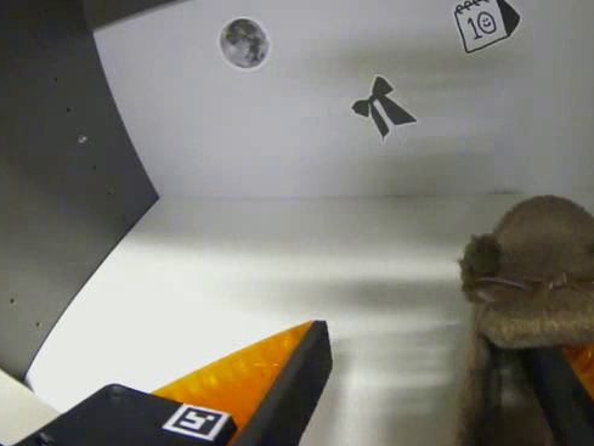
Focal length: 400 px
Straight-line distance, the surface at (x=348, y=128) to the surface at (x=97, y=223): 25.2 cm.
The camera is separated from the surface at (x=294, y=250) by 30.0 cm.
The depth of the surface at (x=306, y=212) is 33.5 cm.
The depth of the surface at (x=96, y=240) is 33.6 cm.
